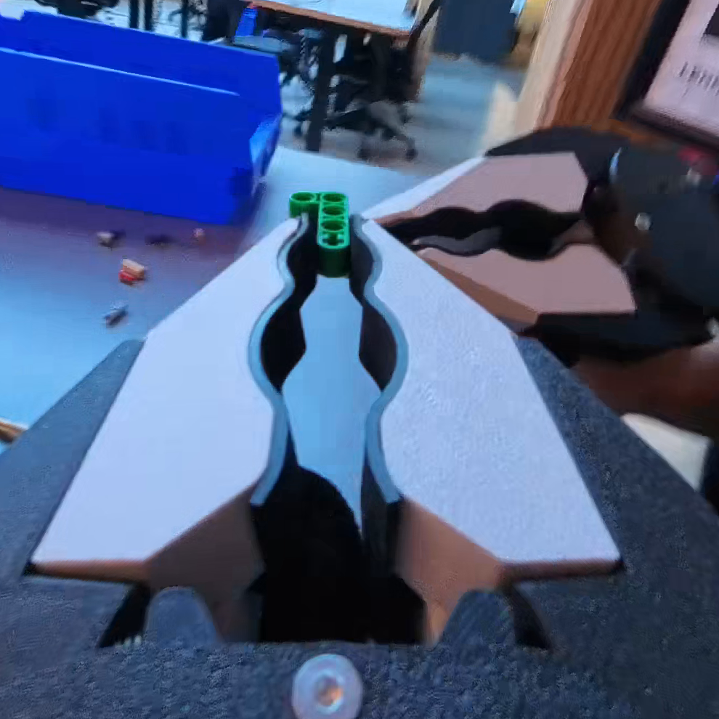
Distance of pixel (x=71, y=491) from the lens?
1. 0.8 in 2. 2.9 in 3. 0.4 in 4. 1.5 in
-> 2
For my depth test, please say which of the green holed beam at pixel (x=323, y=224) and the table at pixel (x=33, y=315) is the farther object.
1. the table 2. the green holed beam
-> 1
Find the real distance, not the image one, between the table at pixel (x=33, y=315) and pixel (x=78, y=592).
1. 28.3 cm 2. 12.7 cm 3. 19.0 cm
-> 1
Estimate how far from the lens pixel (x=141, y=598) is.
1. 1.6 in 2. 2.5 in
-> 2
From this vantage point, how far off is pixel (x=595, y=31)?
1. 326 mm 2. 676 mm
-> 2
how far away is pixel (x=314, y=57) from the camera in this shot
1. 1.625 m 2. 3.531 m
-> 2
